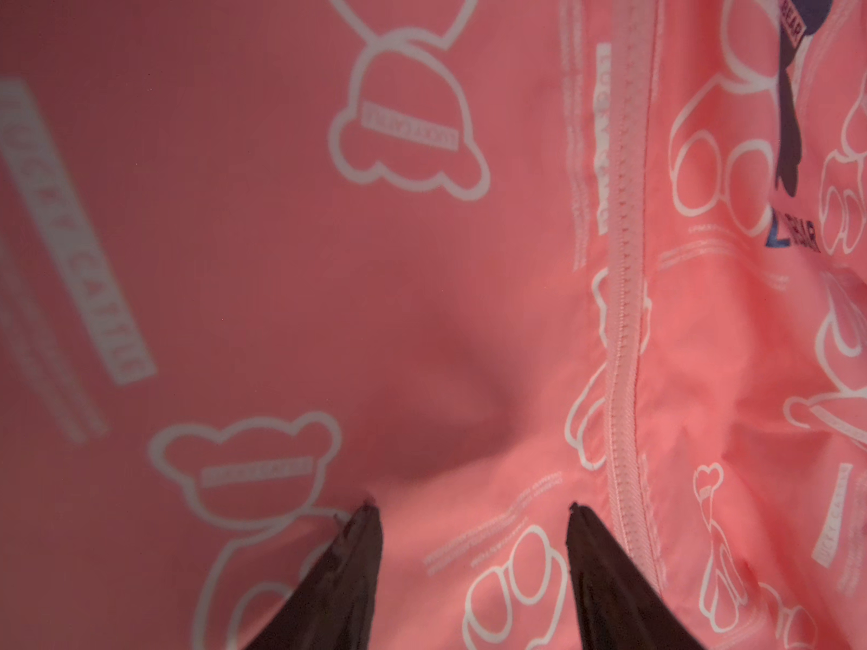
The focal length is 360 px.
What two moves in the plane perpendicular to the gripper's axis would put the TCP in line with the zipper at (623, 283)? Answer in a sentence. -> The gripper should go 4.4 centimetres right and 4.7 centimetres up.
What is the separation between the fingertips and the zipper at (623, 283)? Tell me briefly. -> About 7.8 centimetres.
